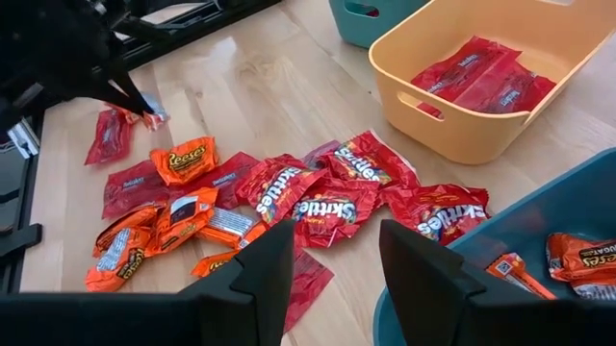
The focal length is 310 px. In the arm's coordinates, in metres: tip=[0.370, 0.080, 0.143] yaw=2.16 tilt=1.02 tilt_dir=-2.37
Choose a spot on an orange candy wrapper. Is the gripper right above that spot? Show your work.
Orange candy wrapper: pixel (183, 162)
Going straight down, the gripper lands at: (380, 318)
Offset right in the image ≈ -0.188 m
Offset up in the image ≈ 0.161 m
Image right, in the arm's axes = (cos(yaw), sin(yaw)) = (cos(2.16), sin(2.16)) = (-0.556, 0.831)
Image up, in the arm's axes = (-sin(yaw), cos(yaw)) = (-0.831, -0.556)
Move = offset right × image right + offset up × image up = -0.188 × (-0.556, 0.831) + 0.161 × (-0.831, -0.556) = (-0.029, -0.246) m
Goal = tip + move = (0.370, 0.080) + (-0.029, -0.246) = (0.341, -0.166) m
Length of the move = √((-0.029)² + (-0.246)²) = 0.248 m
Lined up (within 0.02 m)? 0.248 ≥ 0.02, so no
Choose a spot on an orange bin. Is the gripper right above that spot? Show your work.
Orange bin: pixel (559, 32)
Going straight down, the gripper lands at: (380, 318)
Offset right in the image ≈ 0.212 m
Offset up in the image ≈ 0.253 m
Image right, in the arm's axes = (cos(yaw), sin(yaw)) = (cos(2.16), sin(2.16)) = (-0.556, 0.831)
Image up, in the arm's axes = (-sin(yaw), cos(yaw)) = (-0.831, -0.556)
Move = offset right × image right + offset up × image up = 0.212 × (-0.556, 0.831) + 0.253 × (-0.831, -0.556) = (-0.328, 0.036) m
Goal = tip + move = (0.370, 0.080) + (-0.328, 0.036) = (0.042, 0.116) m
Length of the move = √((-0.328)² + 0.036²) = 0.330 m
Lined up (within 0.02 m)? 0.330 ≥ 0.02, so no
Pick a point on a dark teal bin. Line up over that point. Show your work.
Dark teal bin: pixel (570, 207)
Going straight down, the gripper lands at: (380, 318)
Offset right in the image ≈ 0.135 m
Offset up in the image ≈ 0.056 m
Image right, in the arm's axes = (cos(yaw), sin(yaw)) = (cos(2.16), sin(2.16)) = (-0.556, 0.831)
Image up, in the arm's axes = (-sin(yaw), cos(yaw)) = (-0.831, -0.556)
Move = offset right × image right + offset up × image up = 0.135 × (-0.556, 0.831) + 0.056 × (-0.831, -0.556) = (-0.122, 0.081) m
Goal = tip + move = (0.370, 0.080) + (-0.122, 0.081) = (0.248, 0.161) m
Length of the move = √((-0.122)² + 0.081²) = 0.146 m
Lined up before the move (within 0.02 m)? 0.146 ≥ 0.02, so no
